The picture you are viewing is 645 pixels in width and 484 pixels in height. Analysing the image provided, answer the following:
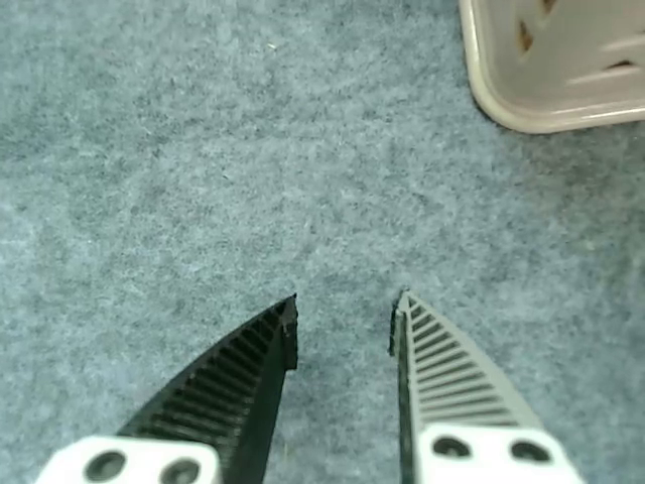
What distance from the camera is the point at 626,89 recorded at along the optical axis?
4.31 inches

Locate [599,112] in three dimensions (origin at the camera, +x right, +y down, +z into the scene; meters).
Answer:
(0.071, -0.033, 0.117)

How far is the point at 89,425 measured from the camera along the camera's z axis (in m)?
0.135

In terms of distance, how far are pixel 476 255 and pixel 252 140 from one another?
71mm

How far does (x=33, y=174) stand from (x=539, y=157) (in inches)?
5.89

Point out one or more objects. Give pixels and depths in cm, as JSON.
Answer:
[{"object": "basket", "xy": [544, 91], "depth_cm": 11.0}]

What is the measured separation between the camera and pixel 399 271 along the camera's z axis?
125 mm

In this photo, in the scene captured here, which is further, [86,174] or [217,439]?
[86,174]

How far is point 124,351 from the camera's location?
0.443 feet

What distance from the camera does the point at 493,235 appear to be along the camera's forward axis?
0.123 meters

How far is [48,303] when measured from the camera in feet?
0.458

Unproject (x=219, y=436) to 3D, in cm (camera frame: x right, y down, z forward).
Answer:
(-1.7, 3.3, 7.7)

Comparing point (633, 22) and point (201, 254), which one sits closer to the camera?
point (633, 22)

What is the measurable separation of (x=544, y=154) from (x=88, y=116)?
0.133 m

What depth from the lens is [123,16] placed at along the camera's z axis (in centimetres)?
13.9

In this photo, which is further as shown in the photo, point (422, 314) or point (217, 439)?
point (422, 314)

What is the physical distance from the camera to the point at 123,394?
134 mm
